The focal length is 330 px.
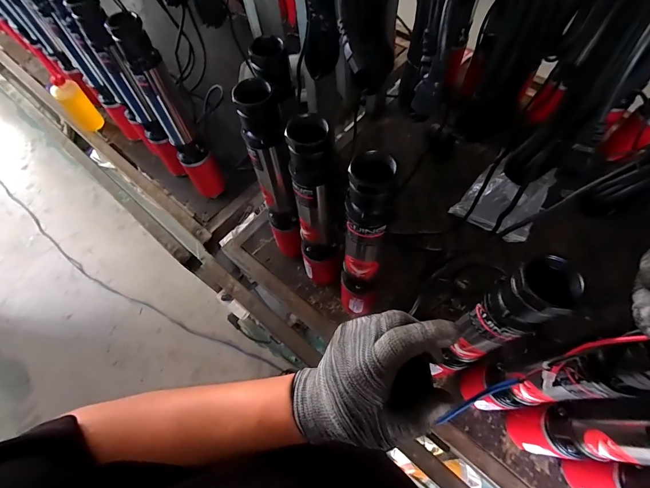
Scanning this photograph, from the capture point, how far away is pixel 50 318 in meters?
1.58

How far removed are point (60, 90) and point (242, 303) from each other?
84.9 centimetres

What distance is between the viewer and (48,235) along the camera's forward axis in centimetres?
177.2

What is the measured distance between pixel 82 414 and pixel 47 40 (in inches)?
44.86

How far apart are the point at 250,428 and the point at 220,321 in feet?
4.29

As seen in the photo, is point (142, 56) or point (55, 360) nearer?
point (142, 56)

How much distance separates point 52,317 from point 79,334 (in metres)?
0.20

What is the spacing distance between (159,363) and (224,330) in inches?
11.83

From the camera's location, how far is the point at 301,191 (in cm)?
46.4

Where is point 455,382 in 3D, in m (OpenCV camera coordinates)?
(0.258, 0.275, 0.647)

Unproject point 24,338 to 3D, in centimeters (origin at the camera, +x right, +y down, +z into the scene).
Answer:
(-142.1, 44.8, 154.1)

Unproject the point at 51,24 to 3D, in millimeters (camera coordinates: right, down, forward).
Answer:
(-624, -501, 745)

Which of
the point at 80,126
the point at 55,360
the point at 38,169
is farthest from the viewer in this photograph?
the point at 38,169

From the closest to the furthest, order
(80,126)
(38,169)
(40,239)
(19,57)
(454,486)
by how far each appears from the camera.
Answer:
(454,486)
(80,126)
(19,57)
(40,239)
(38,169)

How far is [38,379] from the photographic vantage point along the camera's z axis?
1.45 metres

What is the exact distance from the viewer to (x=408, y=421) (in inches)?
10.08

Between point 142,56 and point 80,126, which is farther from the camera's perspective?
point 80,126

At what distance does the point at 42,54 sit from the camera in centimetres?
103.0

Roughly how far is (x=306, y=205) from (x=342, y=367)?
0.28 m

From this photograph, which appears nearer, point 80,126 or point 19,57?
point 80,126

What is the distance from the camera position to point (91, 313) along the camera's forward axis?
1579 mm

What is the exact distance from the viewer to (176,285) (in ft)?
5.23

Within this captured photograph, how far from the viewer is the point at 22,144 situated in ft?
6.82
